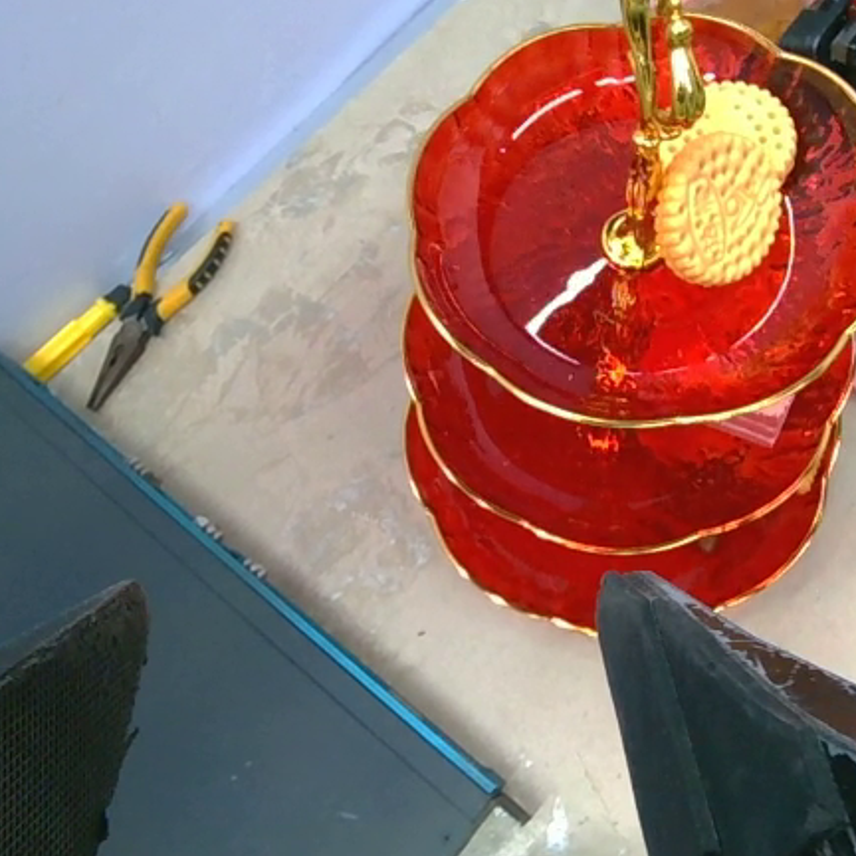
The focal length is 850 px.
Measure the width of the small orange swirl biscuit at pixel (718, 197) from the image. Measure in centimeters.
~4.1 cm

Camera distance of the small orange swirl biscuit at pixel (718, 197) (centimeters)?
~27.1 cm

